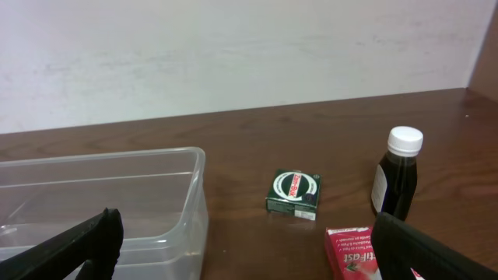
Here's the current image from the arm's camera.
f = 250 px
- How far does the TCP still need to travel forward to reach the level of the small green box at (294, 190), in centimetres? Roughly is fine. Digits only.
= 19
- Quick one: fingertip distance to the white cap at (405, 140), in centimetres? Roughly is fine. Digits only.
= 22
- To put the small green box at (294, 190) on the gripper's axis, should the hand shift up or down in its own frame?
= down
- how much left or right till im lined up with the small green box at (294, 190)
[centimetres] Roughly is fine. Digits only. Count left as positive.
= -6
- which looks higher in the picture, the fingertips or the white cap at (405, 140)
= the white cap at (405, 140)
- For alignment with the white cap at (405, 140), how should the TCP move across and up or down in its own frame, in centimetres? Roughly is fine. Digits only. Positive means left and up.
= -16, -3
